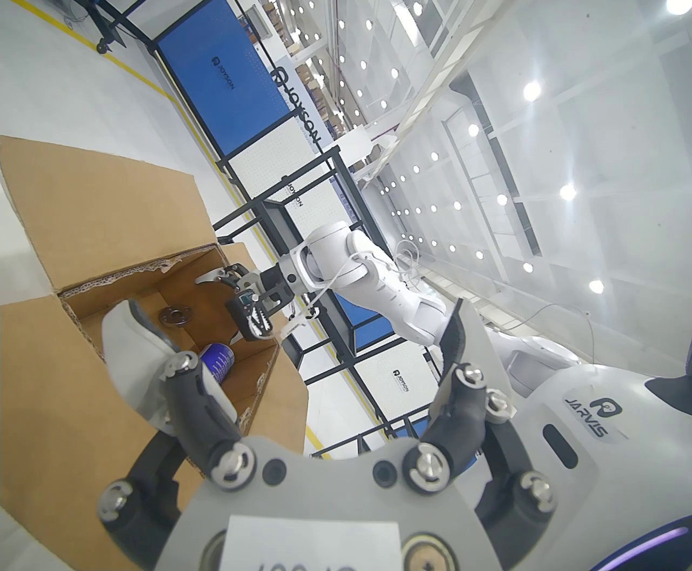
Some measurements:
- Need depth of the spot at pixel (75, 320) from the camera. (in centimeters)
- 18.4 cm, roughly.
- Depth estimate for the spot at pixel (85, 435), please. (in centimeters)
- Estimated at 14.2 cm.
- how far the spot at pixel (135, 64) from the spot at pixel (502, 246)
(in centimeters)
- About 658.1 cm.
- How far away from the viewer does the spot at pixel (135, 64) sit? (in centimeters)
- The spot at pixel (135, 64) sits about 216.4 cm away.
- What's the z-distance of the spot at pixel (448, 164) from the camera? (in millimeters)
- Roughly 5598 mm.
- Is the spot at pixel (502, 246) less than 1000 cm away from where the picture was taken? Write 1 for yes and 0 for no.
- 1
